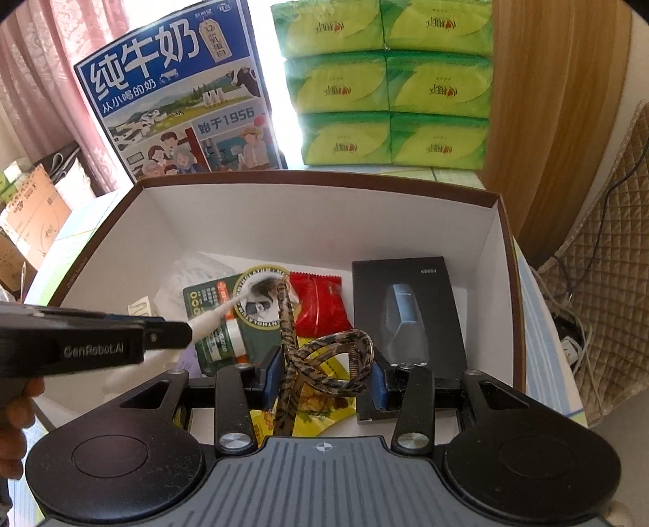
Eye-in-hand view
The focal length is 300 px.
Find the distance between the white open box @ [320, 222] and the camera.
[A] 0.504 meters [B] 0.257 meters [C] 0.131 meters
[B]
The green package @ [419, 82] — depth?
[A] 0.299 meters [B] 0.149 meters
[A]
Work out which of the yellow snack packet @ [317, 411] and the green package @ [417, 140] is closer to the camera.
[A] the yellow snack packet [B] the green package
[A]
